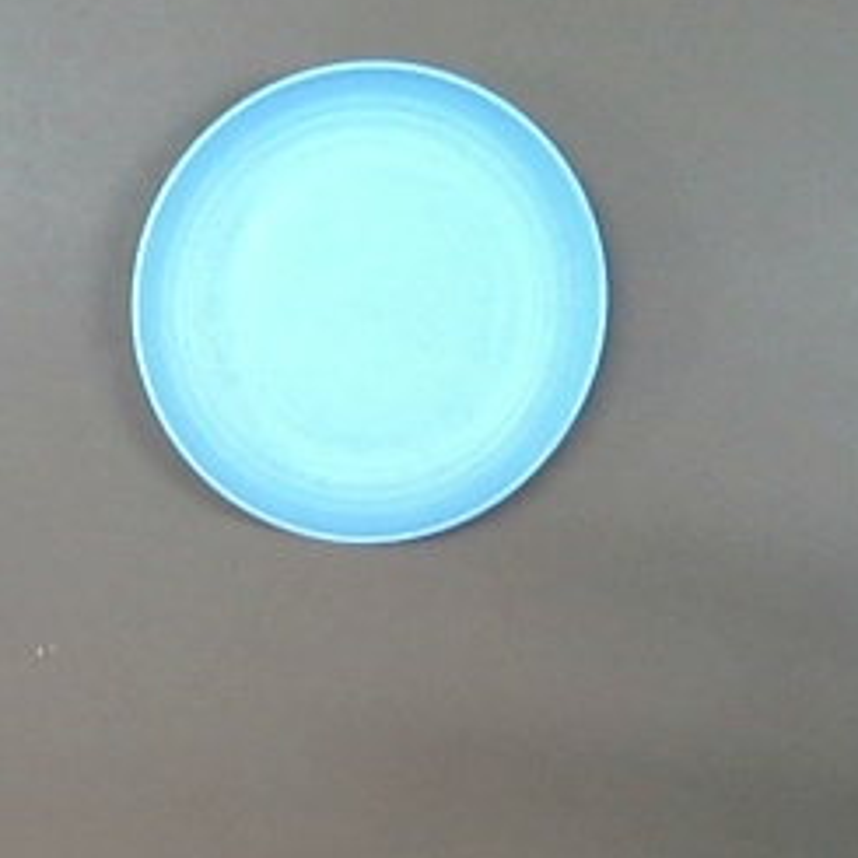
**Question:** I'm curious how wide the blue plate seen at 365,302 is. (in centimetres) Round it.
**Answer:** 20

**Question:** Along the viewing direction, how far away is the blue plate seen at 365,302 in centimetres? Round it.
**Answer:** 59

